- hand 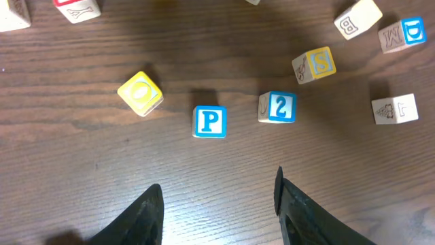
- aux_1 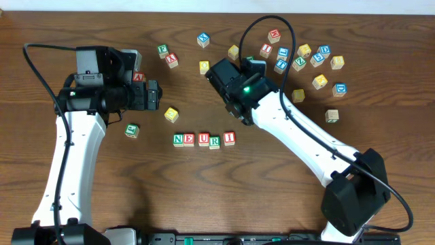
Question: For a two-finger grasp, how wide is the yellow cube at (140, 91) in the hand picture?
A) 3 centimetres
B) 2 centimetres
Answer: A

